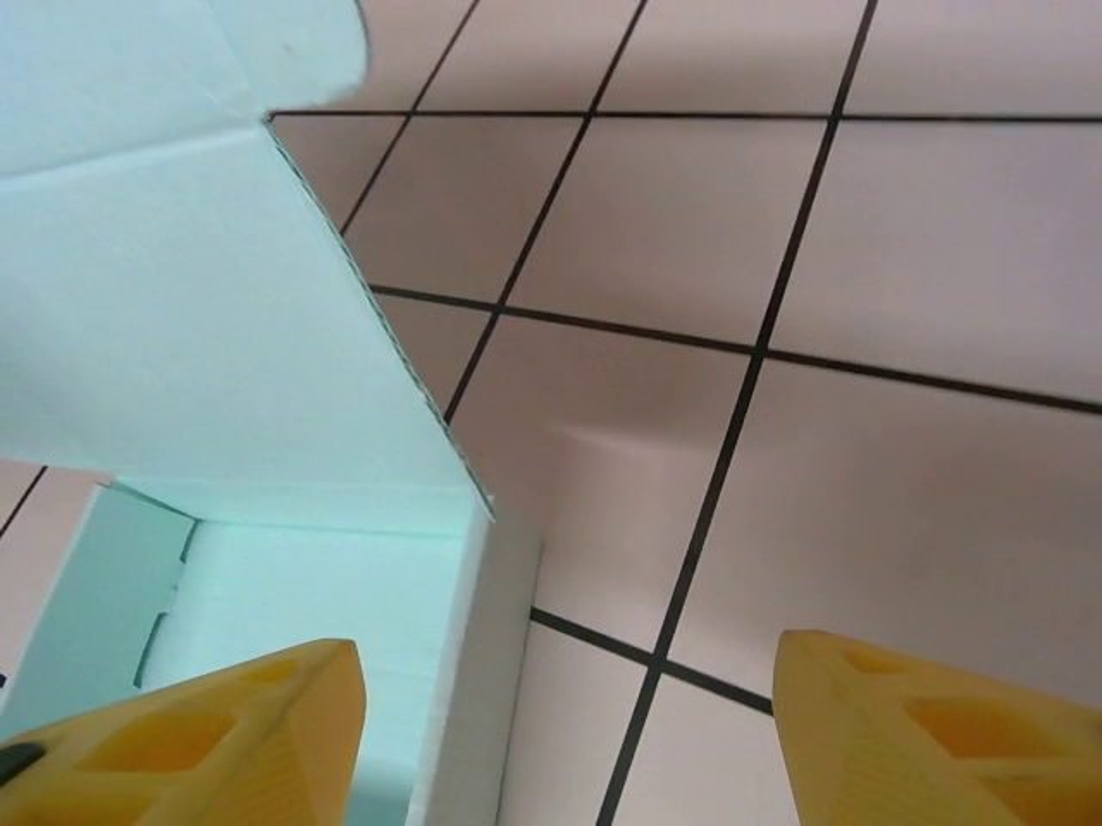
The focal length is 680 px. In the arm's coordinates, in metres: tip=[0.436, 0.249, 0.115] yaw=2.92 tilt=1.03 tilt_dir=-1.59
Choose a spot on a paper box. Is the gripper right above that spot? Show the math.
Paper box: pixel (228, 525)
Spot straight below the gripper: (692, 737)
Gap right in the image ≈ -0.168 m
Gap up in the image ≈ 0.081 m
Image right, in the arm's axes = (cos(yaw), sin(yaw)) = (cos(2.92), sin(2.92)) = (-0.976, 0.220)
Image up, in the arm's axes = (-sin(yaw), cos(yaw)) = (-0.220, -0.976)
Move = gap right × image right + gap up × image up = -0.168 × (-0.976, 0.220) + 0.081 × (-0.220, -0.976) = (0.146, -0.116) m
New position = tip + move = (0.436, 0.249) + (0.146, -0.116) = (0.582, 0.133) m
Length of the move = √(0.146² + (-0.116)²) = 0.186 m
Lined up (within 0.02 m)? 0.186 ≥ 0.02, so no
